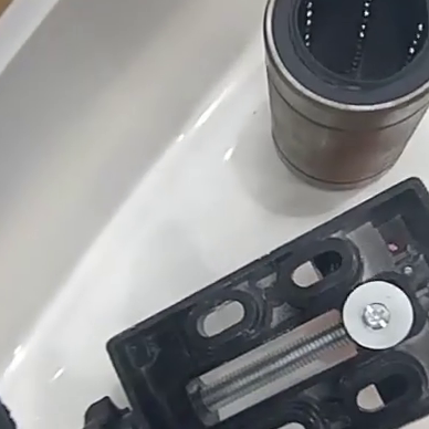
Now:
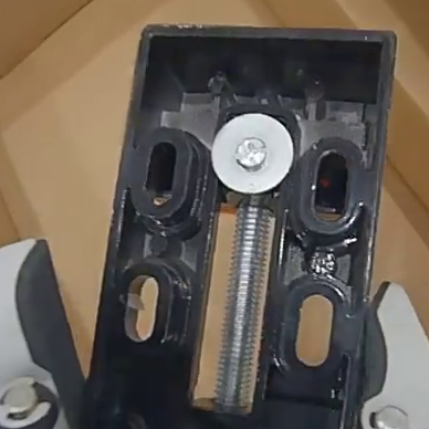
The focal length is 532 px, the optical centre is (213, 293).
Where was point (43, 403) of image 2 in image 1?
on the gripper
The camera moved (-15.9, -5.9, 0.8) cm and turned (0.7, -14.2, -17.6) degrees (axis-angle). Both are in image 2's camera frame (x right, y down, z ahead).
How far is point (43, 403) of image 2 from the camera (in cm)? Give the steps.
Match in image 1: it moves with the camera, so can't triangulate
Estimated depth ≈ 9.1 cm
